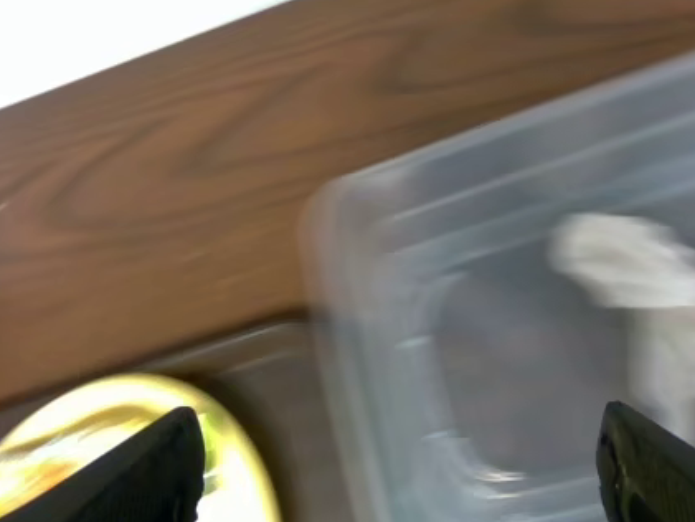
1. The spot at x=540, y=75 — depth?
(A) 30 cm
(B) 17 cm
(A)
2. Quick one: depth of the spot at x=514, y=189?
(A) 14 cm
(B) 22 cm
(B)
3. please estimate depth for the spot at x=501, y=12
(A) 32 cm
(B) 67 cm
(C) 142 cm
(A)
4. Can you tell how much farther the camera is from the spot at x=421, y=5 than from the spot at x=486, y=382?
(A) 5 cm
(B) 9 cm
(B)
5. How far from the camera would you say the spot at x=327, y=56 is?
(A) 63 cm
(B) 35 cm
(B)
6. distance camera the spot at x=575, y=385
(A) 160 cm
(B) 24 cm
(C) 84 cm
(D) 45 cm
(B)
